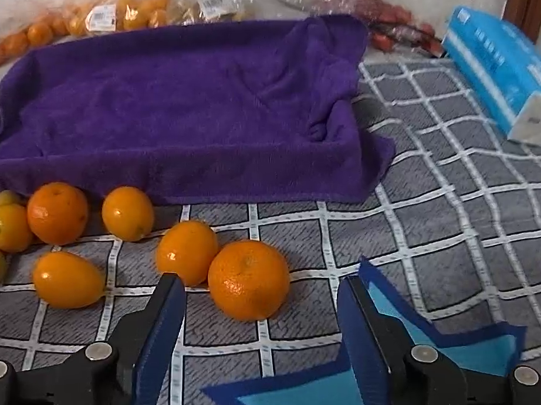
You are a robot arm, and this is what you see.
Would the horizontal pixel coordinate of the centre be larger than that of the blue tissue pack?
Answer:
no
If this photo were cropped to just its left half, would most of the blue tissue pack survive the crop?
Answer:
no
If y increases upward from the bottom of the image, is the y of the blue tissue pack minus the y of the orange located at (247, 277) positive or negative?
Answer:
positive
If pixels are streamed from the bottom row upward, does the blue tissue pack arrive after the orange located at (247, 277)?
Answer:
yes
